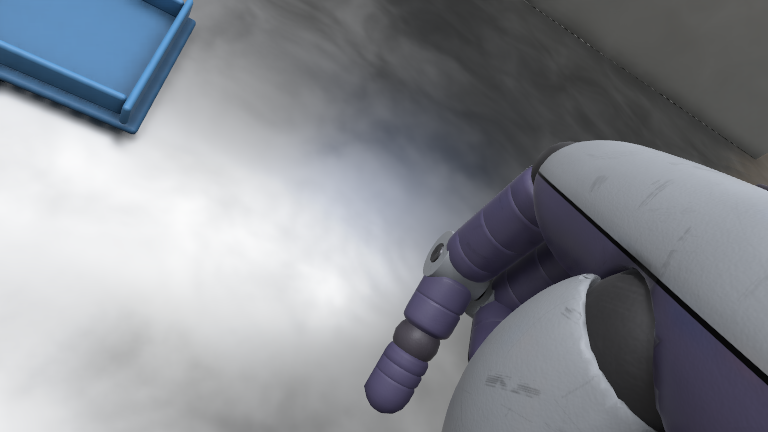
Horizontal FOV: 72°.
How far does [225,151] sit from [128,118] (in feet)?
0.146

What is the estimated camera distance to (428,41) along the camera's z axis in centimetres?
42.3

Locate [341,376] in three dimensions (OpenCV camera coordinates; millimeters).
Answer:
(-18, 67, 219)

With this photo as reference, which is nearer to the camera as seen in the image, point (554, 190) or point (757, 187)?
point (757, 187)

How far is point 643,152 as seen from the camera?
0.340ft

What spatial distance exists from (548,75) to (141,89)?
1.328 feet

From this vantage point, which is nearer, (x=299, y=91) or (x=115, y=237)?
(x=115, y=237)

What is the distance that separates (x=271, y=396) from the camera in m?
0.199

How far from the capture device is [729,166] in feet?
2.216

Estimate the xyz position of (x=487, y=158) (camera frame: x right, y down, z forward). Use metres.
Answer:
(0.074, -0.041, 0.374)

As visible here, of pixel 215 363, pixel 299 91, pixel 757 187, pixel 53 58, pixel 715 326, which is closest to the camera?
pixel 715 326

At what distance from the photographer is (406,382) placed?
164mm

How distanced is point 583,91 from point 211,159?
42.9cm

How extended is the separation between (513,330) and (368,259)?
7.02 inches

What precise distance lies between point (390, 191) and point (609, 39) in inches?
18.46

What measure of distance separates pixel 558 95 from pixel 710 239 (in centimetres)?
46.7

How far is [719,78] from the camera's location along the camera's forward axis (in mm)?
662

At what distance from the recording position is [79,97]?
220mm

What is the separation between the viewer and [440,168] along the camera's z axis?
1.105ft

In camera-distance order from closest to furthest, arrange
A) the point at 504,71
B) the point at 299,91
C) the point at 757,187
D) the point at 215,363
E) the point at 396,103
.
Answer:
the point at 757,187 < the point at 215,363 < the point at 299,91 < the point at 396,103 < the point at 504,71

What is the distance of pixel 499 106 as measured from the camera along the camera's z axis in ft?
1.401

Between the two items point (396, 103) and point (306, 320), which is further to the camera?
point (396, 103)

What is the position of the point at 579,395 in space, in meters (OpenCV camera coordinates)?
(0.028, 0.026, 0.075)
